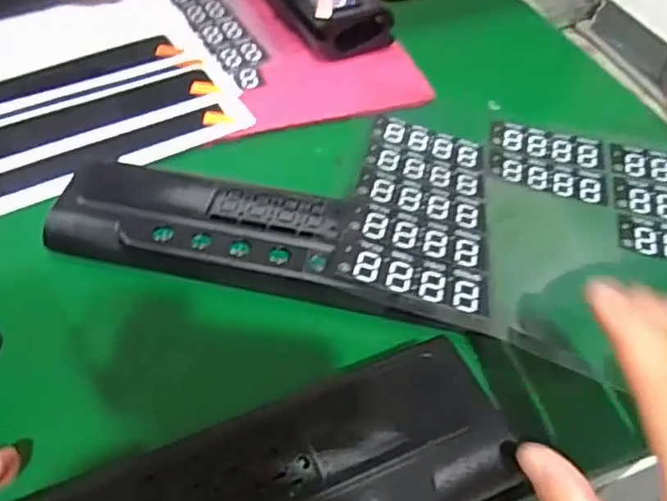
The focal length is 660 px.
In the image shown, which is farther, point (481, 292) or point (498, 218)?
point (498, 218)

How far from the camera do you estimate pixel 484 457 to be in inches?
11.22

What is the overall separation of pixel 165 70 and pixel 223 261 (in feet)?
0.632

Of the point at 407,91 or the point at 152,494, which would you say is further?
the point at 407,91

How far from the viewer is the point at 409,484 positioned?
10.71 inches

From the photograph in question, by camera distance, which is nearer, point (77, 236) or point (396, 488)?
point (396, 488)

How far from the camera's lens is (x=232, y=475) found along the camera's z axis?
26.6cm

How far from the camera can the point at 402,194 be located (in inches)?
15.25

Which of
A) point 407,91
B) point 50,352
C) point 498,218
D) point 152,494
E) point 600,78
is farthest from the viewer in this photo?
point 600,78

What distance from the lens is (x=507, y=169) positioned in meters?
0.440

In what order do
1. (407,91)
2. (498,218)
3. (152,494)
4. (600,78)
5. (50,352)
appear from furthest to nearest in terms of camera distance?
(600,78) > (407,91) > (498,218) > (50,352) > (152,494)

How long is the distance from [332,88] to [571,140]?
0.171m

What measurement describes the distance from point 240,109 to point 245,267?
5.73 inches

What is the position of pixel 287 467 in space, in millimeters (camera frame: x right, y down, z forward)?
(-20, 87, 271)

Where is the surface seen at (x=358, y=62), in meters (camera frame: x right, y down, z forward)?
(0.018, -0.143, 0.493)

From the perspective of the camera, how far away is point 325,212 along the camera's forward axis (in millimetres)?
374

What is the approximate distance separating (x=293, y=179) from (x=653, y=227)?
0.225 m

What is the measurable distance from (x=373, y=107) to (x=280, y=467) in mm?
278

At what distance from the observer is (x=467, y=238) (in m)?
0.368

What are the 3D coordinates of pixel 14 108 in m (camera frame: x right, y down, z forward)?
(-0.220, -0.098, 0.428)

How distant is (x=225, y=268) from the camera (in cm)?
35.2

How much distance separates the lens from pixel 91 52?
47.4cm

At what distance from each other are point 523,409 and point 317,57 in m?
0.293
